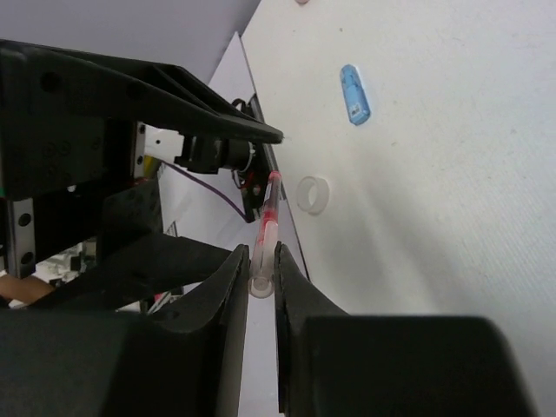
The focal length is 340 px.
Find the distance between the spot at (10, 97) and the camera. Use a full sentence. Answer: The photo places the spot at (10, 97) at a depth of 120 millimeters.
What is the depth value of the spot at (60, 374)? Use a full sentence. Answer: The camera sees the spot at (60, 374) at a depth of 31 millimeters.
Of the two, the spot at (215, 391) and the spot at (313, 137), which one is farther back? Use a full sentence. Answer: Measured from the camera, the farther of the spot at (215, 391) and the spot at (313, 137) is the spot at (313, 137).
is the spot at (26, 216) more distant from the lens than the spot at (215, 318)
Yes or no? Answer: yes
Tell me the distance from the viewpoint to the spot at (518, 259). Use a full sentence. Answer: In camera coordinates, the spot at (518, 259) has a depth of 279 millimeters.
